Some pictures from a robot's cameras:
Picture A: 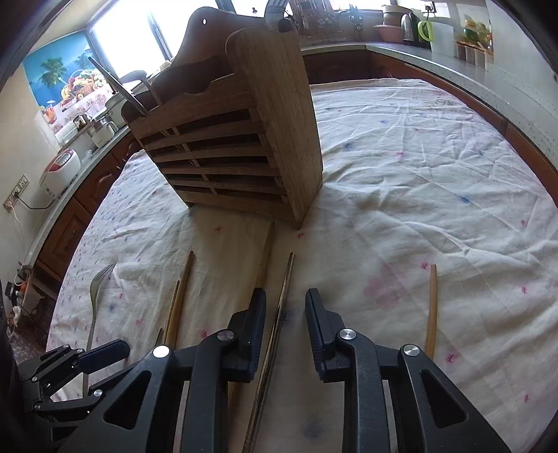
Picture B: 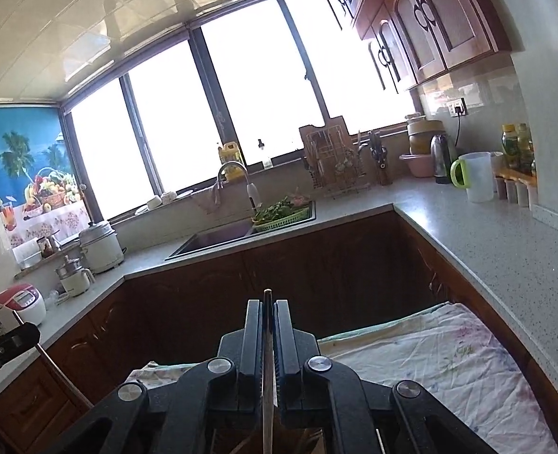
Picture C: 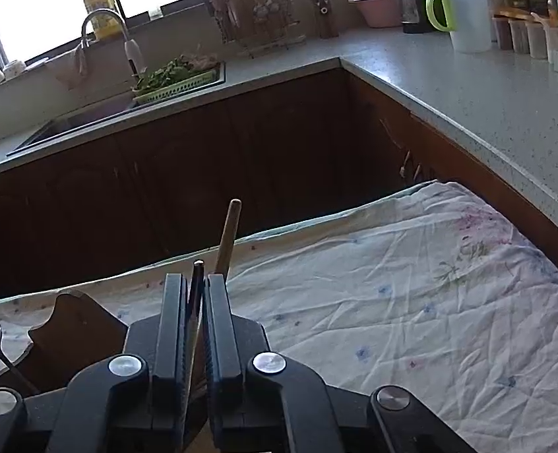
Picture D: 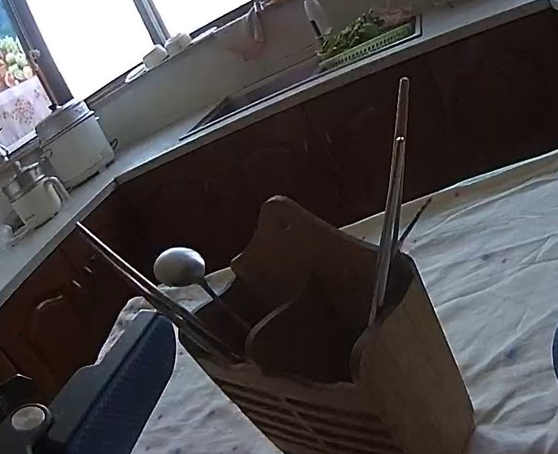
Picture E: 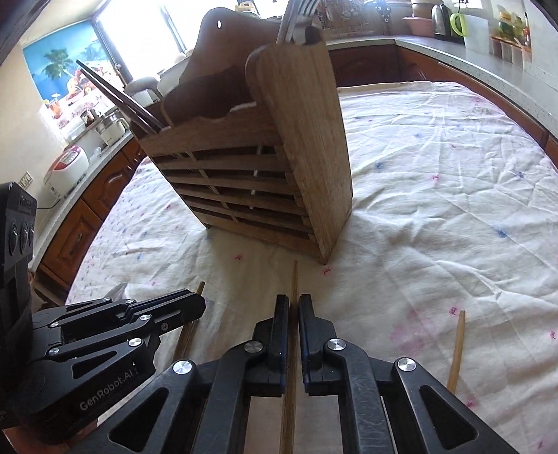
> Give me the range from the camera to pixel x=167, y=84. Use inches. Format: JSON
{"value_in": 59.0}
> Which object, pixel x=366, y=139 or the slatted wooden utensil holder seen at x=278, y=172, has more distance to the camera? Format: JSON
{"value": "pixel x=366, y=139"}
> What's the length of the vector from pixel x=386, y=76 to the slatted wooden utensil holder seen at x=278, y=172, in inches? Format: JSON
{"value_in": 44.3}
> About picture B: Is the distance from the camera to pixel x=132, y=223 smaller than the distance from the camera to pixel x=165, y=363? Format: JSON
{"value": false}
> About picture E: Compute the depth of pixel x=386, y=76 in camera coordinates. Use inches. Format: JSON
{"value_in": 33.0}
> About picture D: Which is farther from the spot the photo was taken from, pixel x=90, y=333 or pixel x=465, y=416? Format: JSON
{"value": "pixel x=90, y=333"}
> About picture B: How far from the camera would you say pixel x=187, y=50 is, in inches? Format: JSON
{"value_in": 68.9}
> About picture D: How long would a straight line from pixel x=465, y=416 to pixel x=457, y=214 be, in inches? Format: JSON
{"value_in": 10.6}
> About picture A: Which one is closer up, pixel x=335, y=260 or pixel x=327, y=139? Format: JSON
{"value": "pixel x=335, y=260"}
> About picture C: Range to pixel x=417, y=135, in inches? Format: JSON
{"value_in": 28.1}
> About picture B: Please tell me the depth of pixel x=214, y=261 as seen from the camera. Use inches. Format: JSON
{"value_in": 52.2}
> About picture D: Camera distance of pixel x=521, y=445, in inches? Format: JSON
{"value_in": 9.9}
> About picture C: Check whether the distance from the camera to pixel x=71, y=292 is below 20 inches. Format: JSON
{"value": true}
